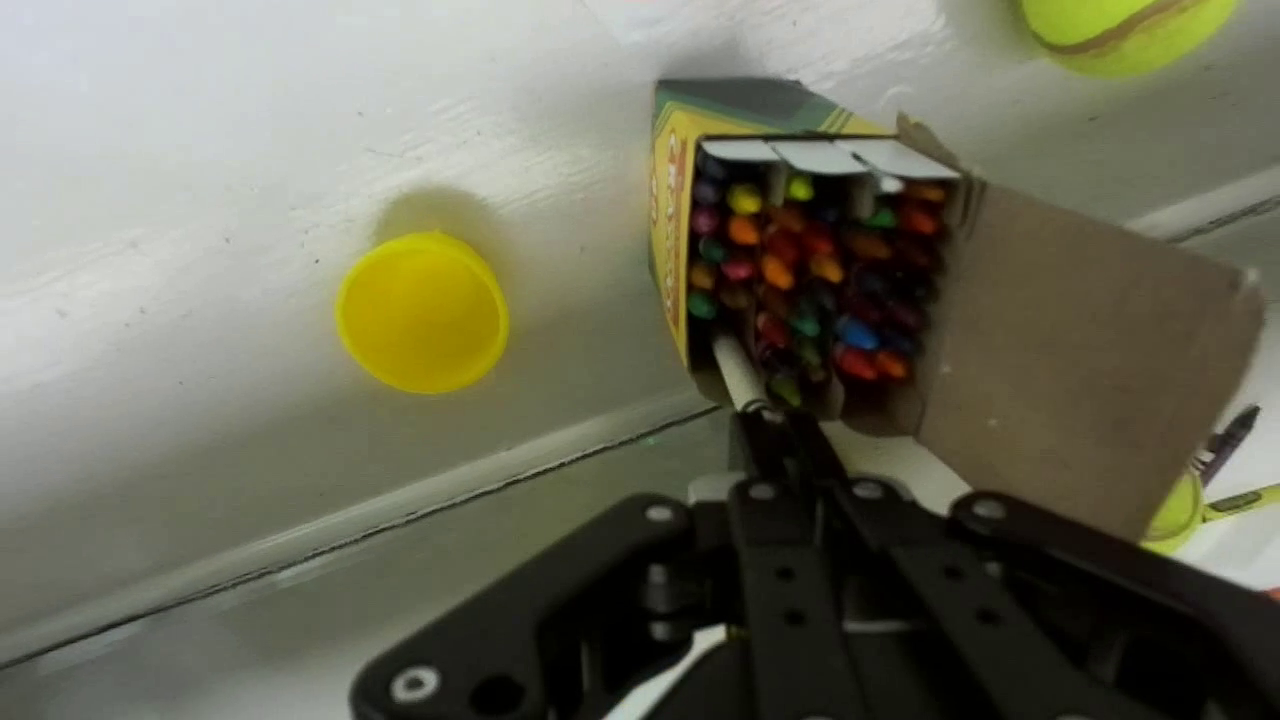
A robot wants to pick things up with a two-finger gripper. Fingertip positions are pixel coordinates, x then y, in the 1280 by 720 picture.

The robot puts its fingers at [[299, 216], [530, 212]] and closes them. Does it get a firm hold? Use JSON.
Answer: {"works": false, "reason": "slips"}

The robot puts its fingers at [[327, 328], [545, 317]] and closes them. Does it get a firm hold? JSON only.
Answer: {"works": true}

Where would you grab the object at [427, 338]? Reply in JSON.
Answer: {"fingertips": [[323, 260], [532, 320]]}

